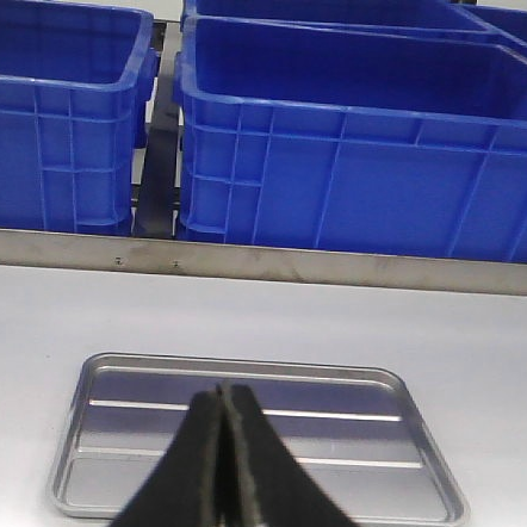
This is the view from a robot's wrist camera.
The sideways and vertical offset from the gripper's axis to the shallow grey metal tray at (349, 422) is 9.0 centimeters right and 16.8 centimeters down.
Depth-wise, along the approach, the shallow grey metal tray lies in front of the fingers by 24.7 centimeters.
